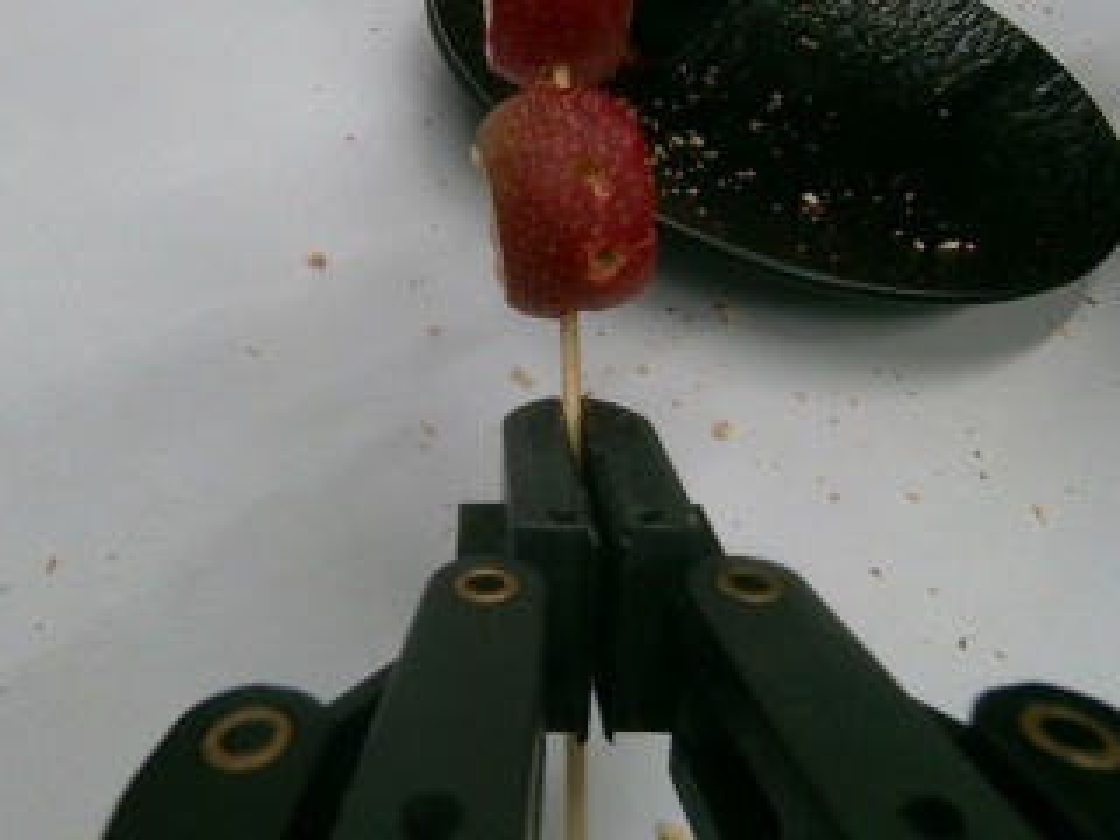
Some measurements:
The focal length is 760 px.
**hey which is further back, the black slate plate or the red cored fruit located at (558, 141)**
the black slate plate

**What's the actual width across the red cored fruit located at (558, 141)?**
roughly 0.018m

